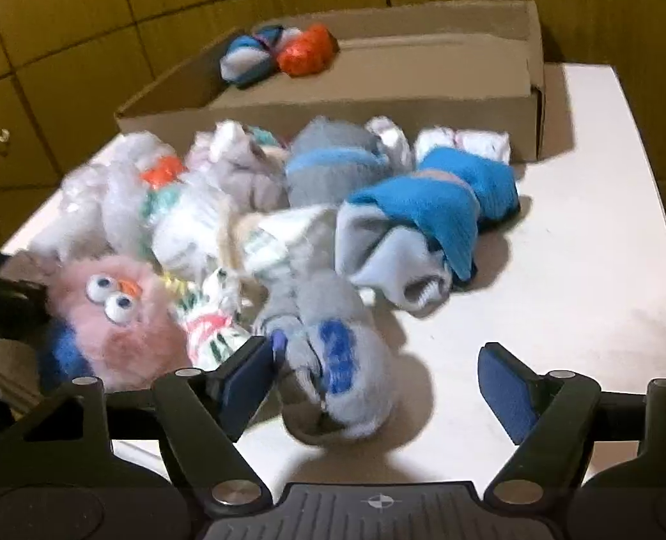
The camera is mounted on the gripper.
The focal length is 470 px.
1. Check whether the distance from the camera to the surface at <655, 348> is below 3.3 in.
nope
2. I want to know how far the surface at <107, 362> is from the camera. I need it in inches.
about 7.0 in
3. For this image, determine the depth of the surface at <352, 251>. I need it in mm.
about 181 mm
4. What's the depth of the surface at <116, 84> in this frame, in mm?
about 603 mm
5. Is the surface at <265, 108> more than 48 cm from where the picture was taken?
nope
